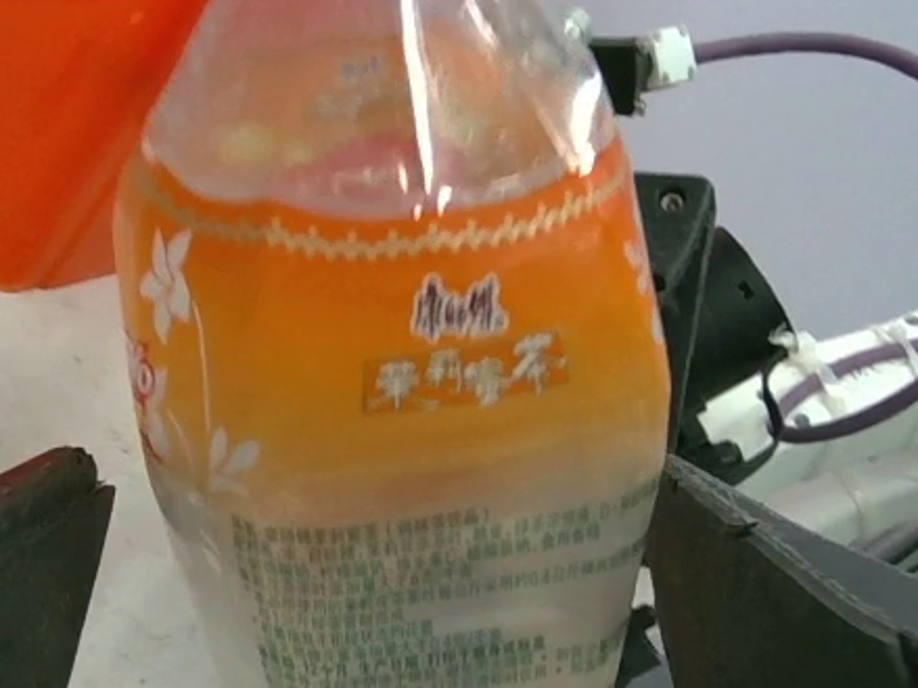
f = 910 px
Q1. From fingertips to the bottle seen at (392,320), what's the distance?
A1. About 2.1 inches straight-line.

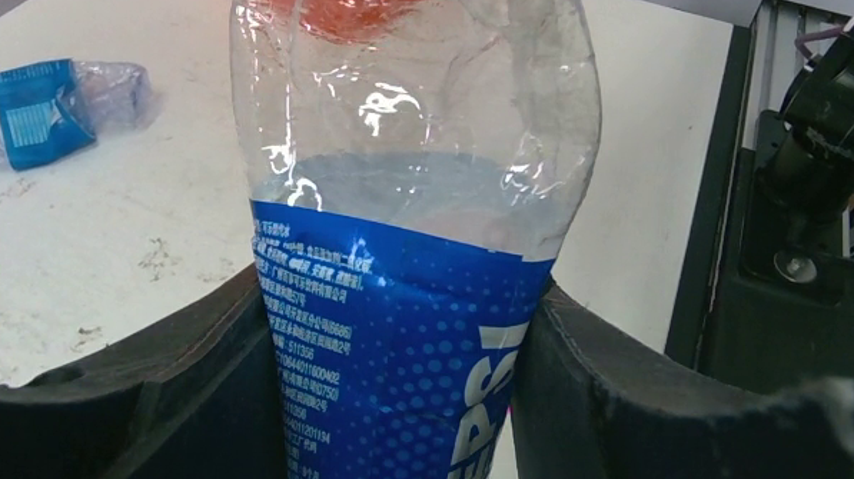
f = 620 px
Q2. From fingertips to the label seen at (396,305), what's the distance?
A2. About 2.1 inches straight-line.

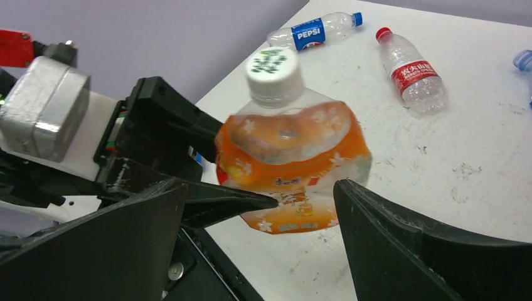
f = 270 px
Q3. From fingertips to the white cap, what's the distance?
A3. About 2.2 inches straight-line.

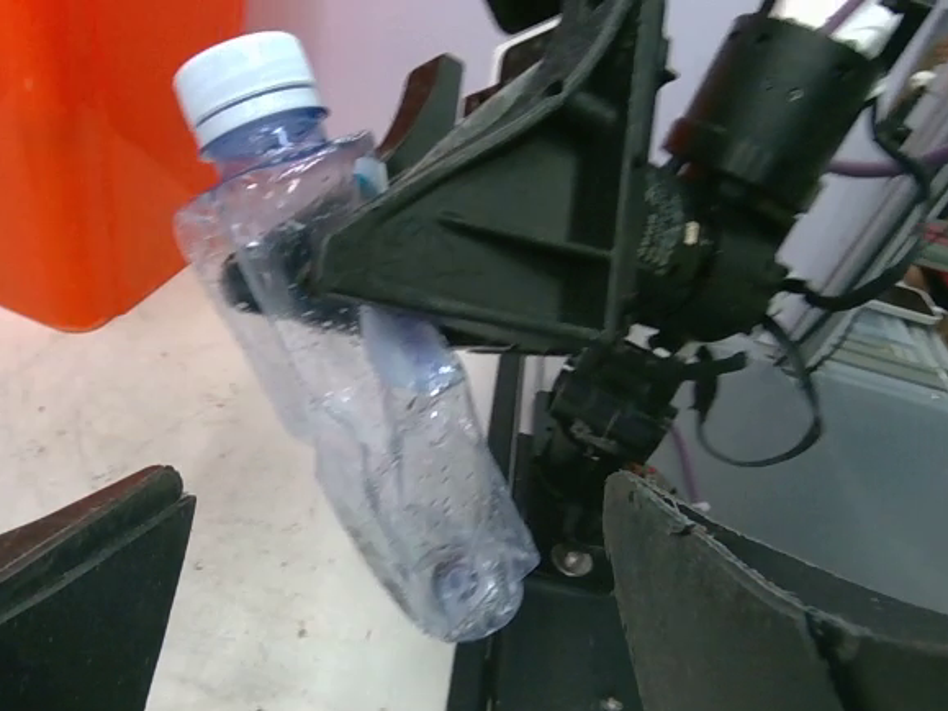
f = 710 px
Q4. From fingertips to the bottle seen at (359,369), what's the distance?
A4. About 1.6 inches straight-line.

